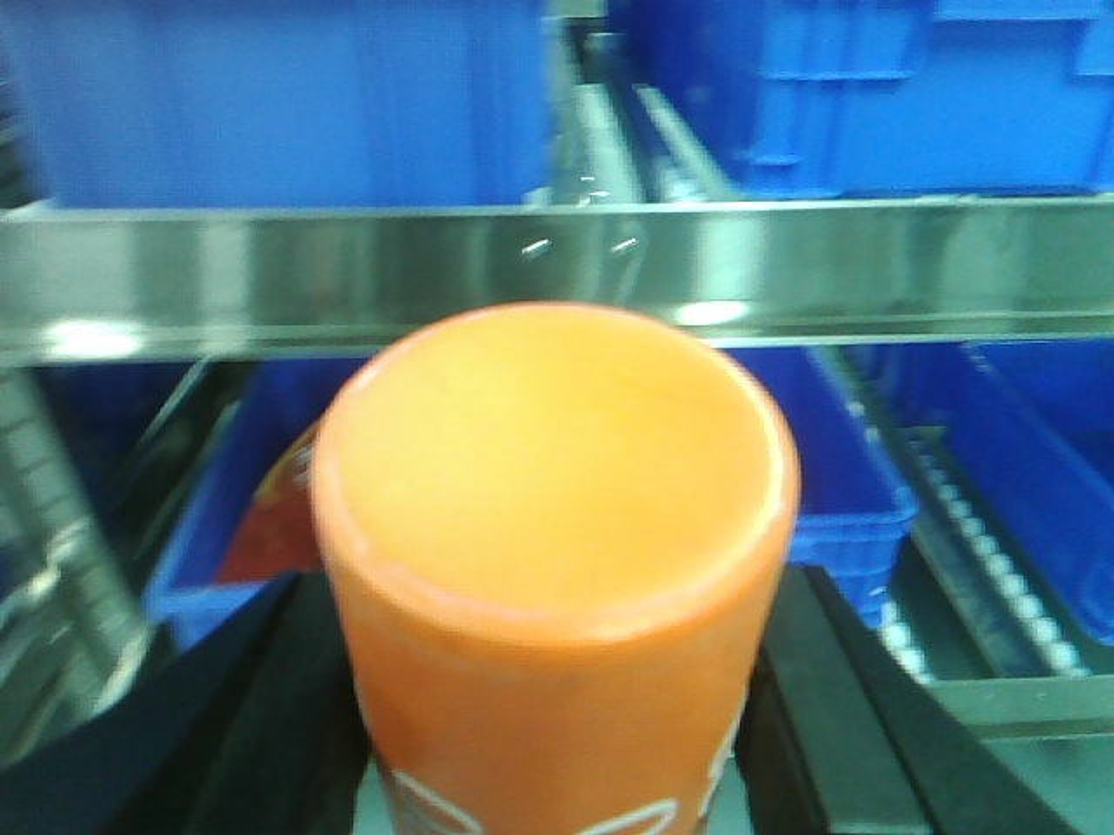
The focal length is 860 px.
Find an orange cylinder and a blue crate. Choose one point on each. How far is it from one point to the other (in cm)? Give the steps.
Orange cylinder: at (554, 486), depth ≈ 7.8 cm
Blue crate: at (161, 103), depth ≈ 50.0 cm
Difference across the image ≈ 27.4 cm
Depth difference = 50.0 - 7.8 = 42.2 cm
Total distance = √(difference across the image² + depth difference²) = √(27.4² + 42.2²) = 50.3 cm
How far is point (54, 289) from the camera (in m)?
0.536
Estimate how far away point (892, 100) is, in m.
0.562
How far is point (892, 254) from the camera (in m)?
0.523
